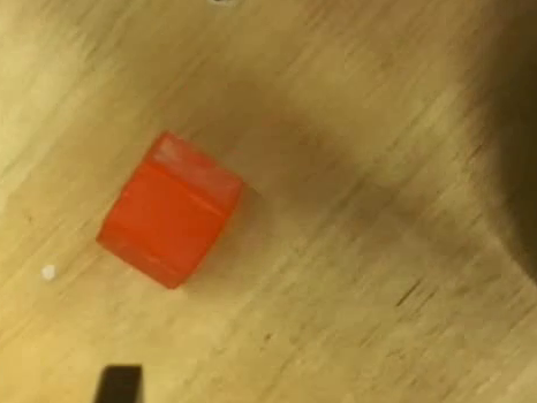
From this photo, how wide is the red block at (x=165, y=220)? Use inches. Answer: ~1.1 inches
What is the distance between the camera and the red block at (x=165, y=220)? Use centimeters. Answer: ~23.2 centimeters
